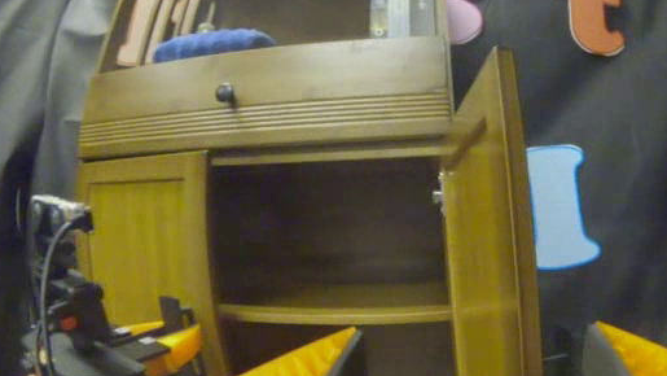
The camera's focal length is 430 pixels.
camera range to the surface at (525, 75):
0.85 meters
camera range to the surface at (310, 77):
0.51 meters
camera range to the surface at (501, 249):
0.21 meters
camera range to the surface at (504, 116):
0.19 meters
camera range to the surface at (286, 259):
0.86 meters
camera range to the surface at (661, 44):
0.78 meters
